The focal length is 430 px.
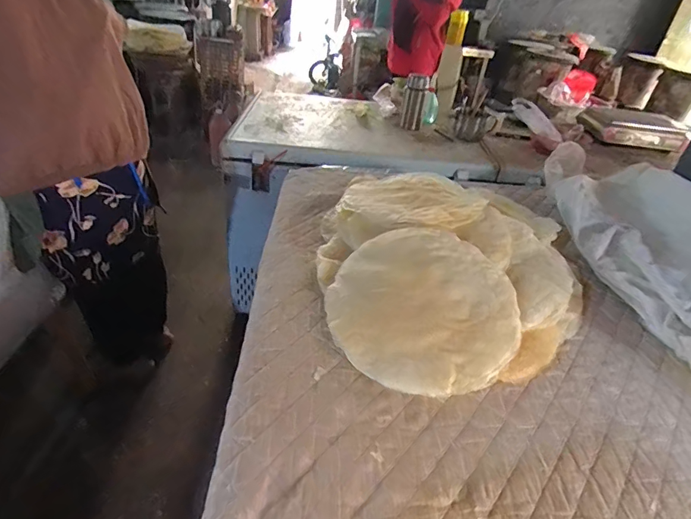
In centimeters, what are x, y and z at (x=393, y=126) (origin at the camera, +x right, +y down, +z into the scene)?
(18.7, -51.9, 167.4)

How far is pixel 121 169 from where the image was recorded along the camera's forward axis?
1129 millimetres

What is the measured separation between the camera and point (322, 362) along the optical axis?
2.430 ft

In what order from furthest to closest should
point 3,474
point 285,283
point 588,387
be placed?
point 3,474
point 285,283
point 588,387

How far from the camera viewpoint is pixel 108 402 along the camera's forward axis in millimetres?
1419

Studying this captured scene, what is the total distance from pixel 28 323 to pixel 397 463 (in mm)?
1125

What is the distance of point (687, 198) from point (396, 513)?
45.09 inches

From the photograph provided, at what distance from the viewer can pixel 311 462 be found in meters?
0.599

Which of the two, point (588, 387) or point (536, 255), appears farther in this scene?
point (536, 255)

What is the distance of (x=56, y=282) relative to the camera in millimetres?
1192

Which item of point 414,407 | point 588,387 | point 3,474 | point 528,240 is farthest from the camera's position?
point 3,474

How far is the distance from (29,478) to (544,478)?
4.590 ft

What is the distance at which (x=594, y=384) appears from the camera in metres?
0.767

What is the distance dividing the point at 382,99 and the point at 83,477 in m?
1.679

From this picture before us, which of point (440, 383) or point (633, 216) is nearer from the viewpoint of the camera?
point (440, 383)

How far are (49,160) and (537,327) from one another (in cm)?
112.4

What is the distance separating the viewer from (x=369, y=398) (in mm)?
695

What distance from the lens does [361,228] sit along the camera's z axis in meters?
0.991

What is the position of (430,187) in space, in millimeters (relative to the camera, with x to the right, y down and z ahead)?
(227, -192, 1138)

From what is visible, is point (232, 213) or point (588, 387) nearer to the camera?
point (588, 387)

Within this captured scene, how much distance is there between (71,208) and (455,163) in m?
1.157

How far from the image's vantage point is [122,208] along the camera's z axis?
1.184 m

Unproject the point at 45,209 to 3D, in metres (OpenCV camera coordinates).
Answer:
(-0.749, -0.124, 1.070)
